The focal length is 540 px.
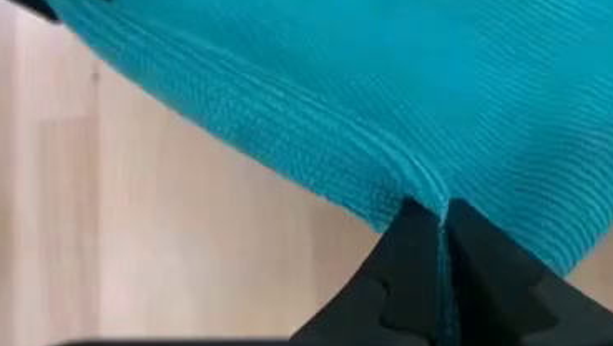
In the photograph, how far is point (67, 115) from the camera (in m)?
0.244

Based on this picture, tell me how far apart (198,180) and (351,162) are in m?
0.105

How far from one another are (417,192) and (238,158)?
0.355 ft

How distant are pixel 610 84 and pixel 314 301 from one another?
0.117 meters

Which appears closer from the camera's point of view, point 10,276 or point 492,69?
point 492,69

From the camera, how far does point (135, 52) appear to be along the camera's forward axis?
12.6 cm

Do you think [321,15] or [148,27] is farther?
[321,15]

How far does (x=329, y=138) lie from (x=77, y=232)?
0.514 ft

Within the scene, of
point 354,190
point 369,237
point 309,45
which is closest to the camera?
point 354,190

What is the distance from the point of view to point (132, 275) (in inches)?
8.90

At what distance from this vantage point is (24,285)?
25.3cm

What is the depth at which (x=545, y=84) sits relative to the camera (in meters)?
0.141

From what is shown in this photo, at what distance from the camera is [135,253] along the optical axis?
22.5cm

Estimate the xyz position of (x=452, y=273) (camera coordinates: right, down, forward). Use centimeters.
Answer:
(2.4, 1.7, 8.7)

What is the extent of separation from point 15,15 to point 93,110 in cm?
6.6

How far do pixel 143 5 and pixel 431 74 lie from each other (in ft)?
0.247

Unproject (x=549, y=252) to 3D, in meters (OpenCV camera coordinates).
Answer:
(0.060, 0.020, 0.128)

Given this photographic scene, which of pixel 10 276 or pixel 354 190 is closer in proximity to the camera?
pixel 354 190

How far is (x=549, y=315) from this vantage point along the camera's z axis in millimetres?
59

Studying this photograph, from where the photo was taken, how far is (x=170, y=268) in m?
0.217

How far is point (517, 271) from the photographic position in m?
0.070

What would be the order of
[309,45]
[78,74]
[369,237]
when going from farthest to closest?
1. [78,74]
2. [369,237]
3. [309,45]

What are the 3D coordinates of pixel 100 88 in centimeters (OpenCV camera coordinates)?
(-8.3, -3.5, 23.6)
